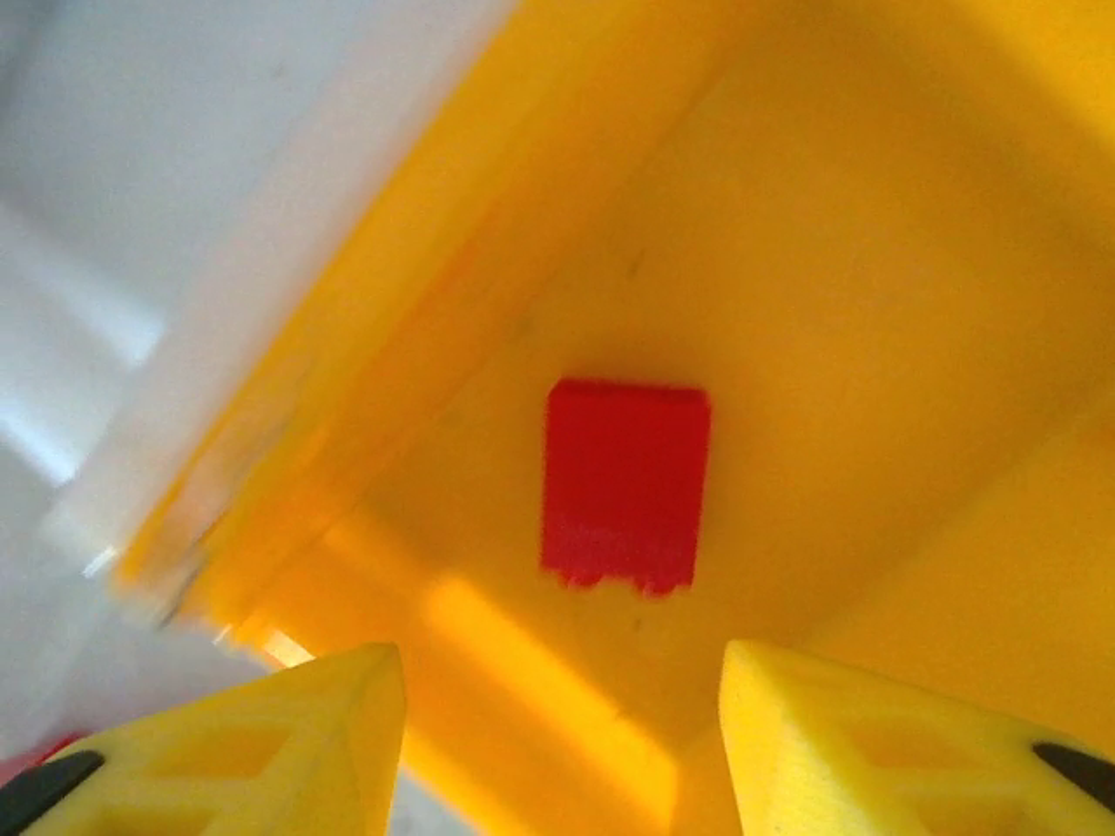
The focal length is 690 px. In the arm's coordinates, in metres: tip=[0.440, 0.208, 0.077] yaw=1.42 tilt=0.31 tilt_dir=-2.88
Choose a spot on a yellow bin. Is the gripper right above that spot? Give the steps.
Yellow bin: pixel (837, 262)
Where the gripper would land: (589, 545)
Gap right in the picture ≈ 0.048 m
Gap up in the picture ≈ 0.057 m
Picture right, in the arm's axes = (cos(yaw), sin(yaw)) = (cos(1.42), sin(1.42)) = (0.150, 0.989)
Picture up, in the arm's axes = (-sin(yaw), cos(yaw)) = (-0.989, 0.150)
Move = gap right × picture right + gap up × picture up = 0.048 × (0.150, 0.989) + 0.057 × (-0.989, 0.150) = (-0.049, 0.056) m
New position = tip + move = (0.440, 0.208) + (-0.049, 0.056) = (0.391, 0.264) m
Length of the move = √((-0.049)² + 0.056²) = 0.074 m
Lined up (within 0.02 m)? 0.074 ≥ 0.02, so no
